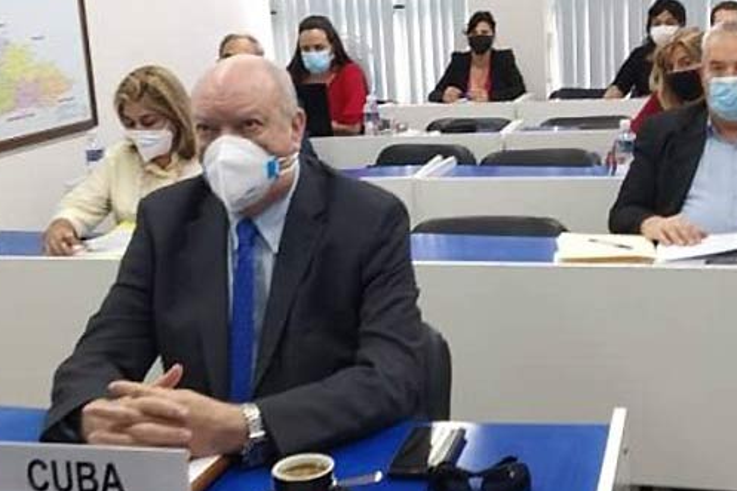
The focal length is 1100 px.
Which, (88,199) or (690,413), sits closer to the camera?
(690,413)

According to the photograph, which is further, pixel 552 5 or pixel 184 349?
pixel 552 5

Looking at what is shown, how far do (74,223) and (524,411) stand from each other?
1.44 m

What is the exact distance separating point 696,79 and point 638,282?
1117mm

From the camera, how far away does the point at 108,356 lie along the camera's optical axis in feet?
6.30

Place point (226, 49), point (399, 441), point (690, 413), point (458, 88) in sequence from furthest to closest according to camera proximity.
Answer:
point (458, 88) → point (226, 49) → point (690, 413) → point (399, 441)

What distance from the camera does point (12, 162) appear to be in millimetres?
4859

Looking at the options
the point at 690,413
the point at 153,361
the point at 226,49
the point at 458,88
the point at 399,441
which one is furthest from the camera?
the point at 458,88

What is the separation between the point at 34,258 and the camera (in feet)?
10.1

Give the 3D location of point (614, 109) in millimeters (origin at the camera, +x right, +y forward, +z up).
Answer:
(1266, 5622, 702)

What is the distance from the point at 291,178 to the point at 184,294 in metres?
0.28

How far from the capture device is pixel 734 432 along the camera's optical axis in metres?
2.61

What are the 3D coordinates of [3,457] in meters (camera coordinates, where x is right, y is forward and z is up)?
(-0.46, 1.38, -0.27)

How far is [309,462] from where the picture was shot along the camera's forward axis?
147cm

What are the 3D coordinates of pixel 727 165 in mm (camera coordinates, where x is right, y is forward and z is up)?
(939, 2864, 210)

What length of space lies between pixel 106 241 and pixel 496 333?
1.23 m

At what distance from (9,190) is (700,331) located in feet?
10.9

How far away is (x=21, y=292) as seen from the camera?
122 inches

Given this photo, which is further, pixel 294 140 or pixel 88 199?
pixel 88 199

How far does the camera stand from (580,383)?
2.72 metres

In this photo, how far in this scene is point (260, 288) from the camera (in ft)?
6.25

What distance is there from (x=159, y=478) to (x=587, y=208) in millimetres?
2679

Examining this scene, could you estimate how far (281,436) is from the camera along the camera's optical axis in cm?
162
